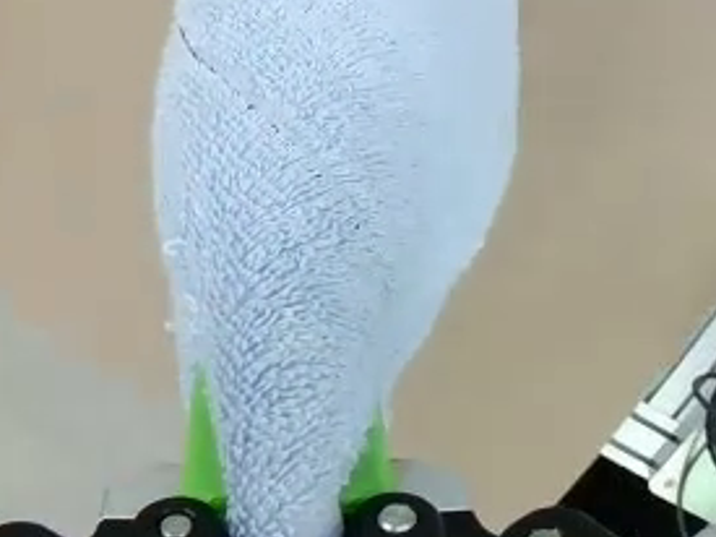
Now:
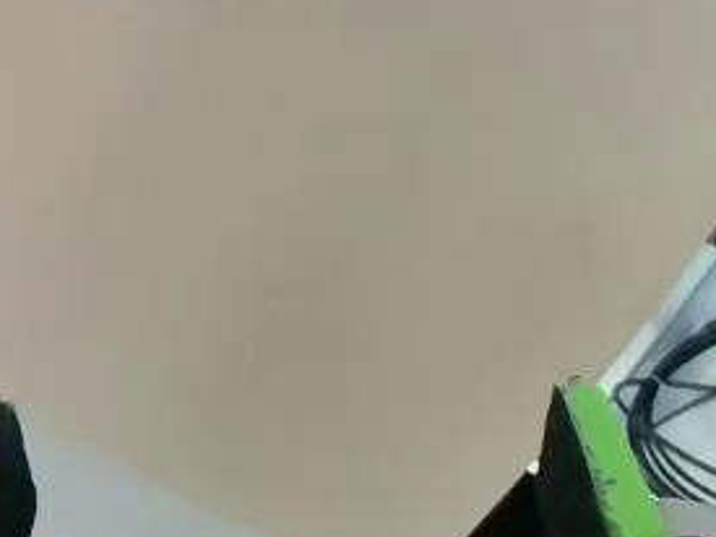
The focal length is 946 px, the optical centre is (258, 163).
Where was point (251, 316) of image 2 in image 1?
hidden
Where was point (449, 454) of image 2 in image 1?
[521, 432]
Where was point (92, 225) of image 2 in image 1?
hidden
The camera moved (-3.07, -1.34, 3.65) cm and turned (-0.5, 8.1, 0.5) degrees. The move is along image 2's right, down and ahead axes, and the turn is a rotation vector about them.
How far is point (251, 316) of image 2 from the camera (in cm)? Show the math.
In image 1: hidden, so can't triangulate
Depth ≈ 54.3 cm
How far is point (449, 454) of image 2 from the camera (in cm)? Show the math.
In image 1: (521, 432)
Lens distortion: too large to triangulate
Depth ≈ 55.9 cm
